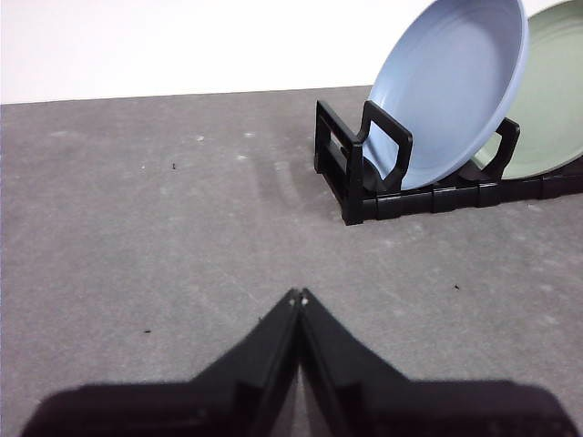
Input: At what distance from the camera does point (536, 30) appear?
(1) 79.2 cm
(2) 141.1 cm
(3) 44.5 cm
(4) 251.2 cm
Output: 3
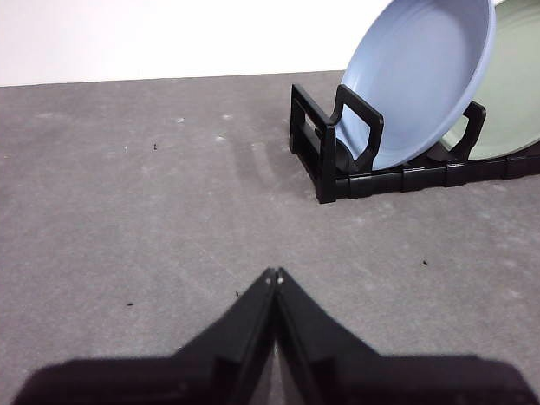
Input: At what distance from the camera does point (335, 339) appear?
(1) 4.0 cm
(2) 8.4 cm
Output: 2
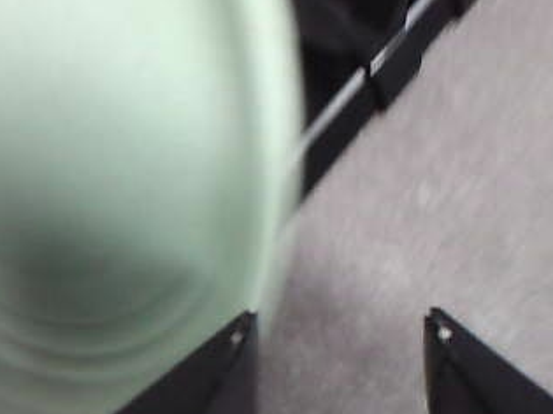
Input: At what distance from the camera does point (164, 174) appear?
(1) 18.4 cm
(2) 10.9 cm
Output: 1
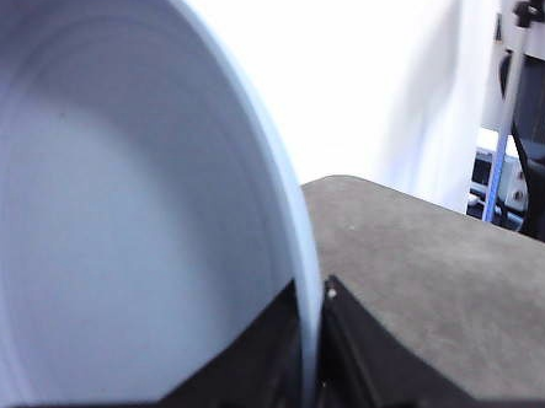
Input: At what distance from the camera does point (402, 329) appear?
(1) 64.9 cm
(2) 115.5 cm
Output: 1
